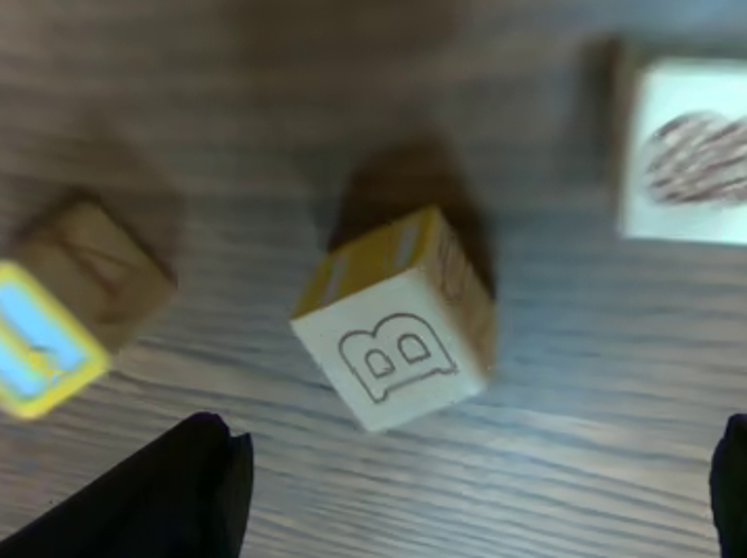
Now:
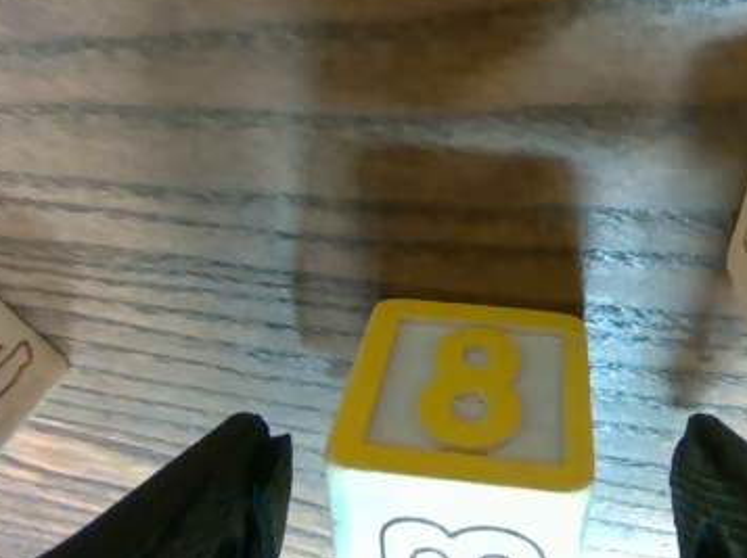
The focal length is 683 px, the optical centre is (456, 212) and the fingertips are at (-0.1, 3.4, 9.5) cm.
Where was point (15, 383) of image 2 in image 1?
[145, 290]
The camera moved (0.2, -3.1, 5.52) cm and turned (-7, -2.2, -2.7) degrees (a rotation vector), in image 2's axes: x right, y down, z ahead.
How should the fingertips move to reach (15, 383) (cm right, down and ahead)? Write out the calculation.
Same point in image 1: (145, 290)
Lens distortion: small
Without the rotation = (145, 290) rotated by (7, 2.2, 2.7) degrees = (176, 192)
Parallax in y = 192 - 383 = -191 px
Pixels from centre = 192 - 212 = -20 px
Depth = (focal length * move down - pixels from centre * move ahead) / parallax = (683 * (-3.1) - (-20) * 5.52) / (-191) = (-2117.3 - (-110.4)) / (-191) = -2006.9 / (-191) = 10.5 cm
Right of the camera = (x - centre x) * depth / focal length = (15 - 456) * 10.5 / 683 = -6.8 cm
Down from the camera = (y - centre y) * depth / focal length = (383 - 212) * 10.5 / 683 = 2.6 cm
From the fingertips = (right, down, depth) - fingertips = (-6.8, 2.6, 10.5) - (-0.1, 3.4, 9.5) = (-6.7, -0.8, 1.0) cm
If I closed now, would that point be between the fingertips? no
